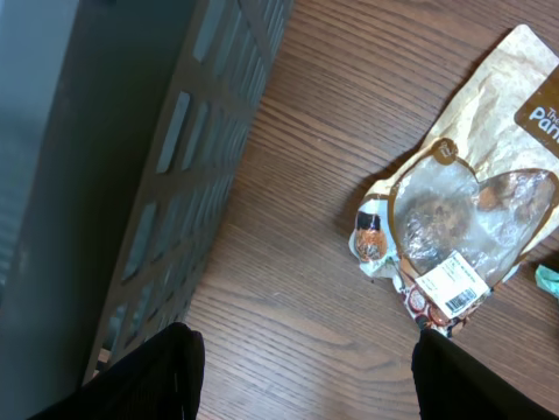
**Before grasping the barcode label at (x=459, y=302), does the gripper need to go left? Yes or no?**
no

**How far back from the lens is the barcode label at (x=459, y=302)? A rough figure will do. Say it as you would aloud.**
three hundred two millimetres

